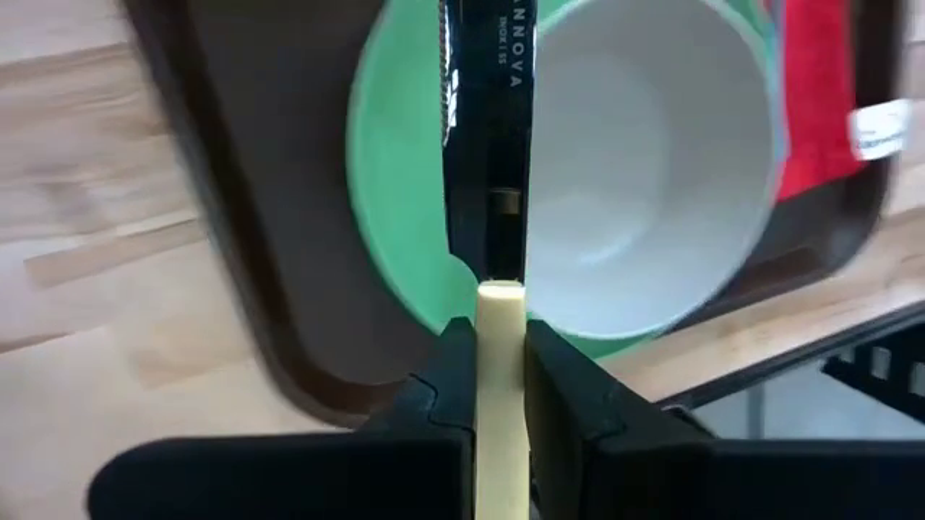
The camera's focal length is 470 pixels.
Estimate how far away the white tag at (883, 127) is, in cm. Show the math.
Real size ≈ 3.5 cm
Edge pixels: (878, 105), (890, 155)
Size in the image = √((890 − 878)² + (155 − 105)²) = 51 px
Depth = focal length × real size ÷ size in the image = 470 × 3.5 ÷ 51 = 32.3 cm
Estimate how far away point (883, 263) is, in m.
0.396
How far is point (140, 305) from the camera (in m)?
0.252
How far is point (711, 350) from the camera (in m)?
0.374
